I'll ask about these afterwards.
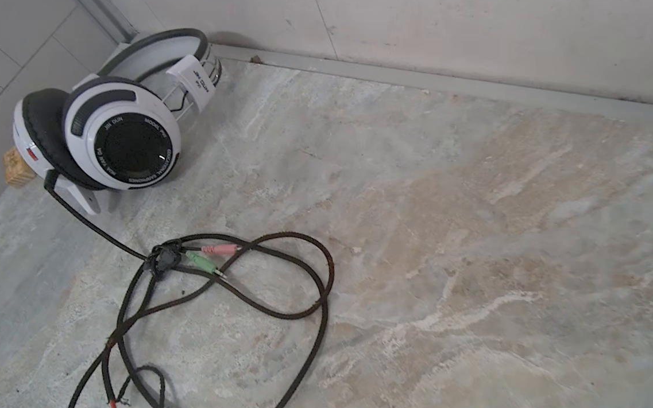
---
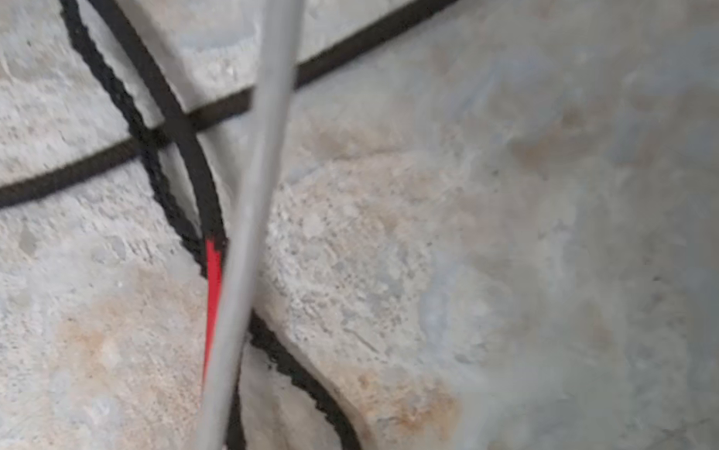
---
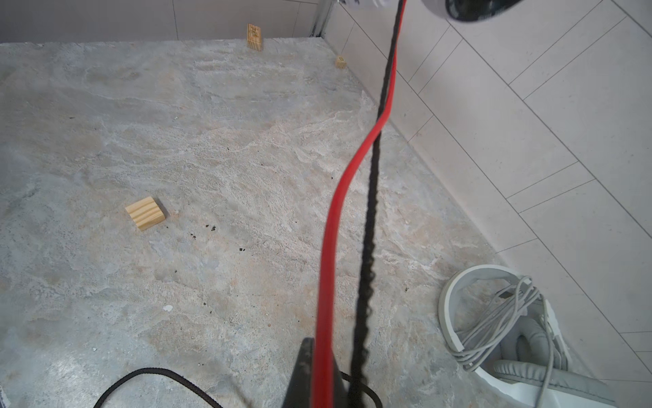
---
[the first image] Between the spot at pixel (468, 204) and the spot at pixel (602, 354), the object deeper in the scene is the spot at pixel (468, 204).
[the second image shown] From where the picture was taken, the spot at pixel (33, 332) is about 10.8 cm away.
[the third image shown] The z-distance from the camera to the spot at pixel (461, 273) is 37.9 cm.
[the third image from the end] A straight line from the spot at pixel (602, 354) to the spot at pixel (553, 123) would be 18.4 cm long.
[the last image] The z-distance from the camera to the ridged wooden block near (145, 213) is 28.1 cm.
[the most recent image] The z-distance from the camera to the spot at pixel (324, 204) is 40.2 cm.
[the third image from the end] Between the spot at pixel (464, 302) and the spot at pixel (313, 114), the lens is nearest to the spot at pixel (464, 302).
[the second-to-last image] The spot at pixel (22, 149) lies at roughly 12.1 cm from the camera.
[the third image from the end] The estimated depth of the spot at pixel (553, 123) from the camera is 31.7 cm.
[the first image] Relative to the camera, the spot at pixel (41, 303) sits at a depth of 45.2 cm.
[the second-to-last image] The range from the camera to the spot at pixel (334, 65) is 13.7 cm.
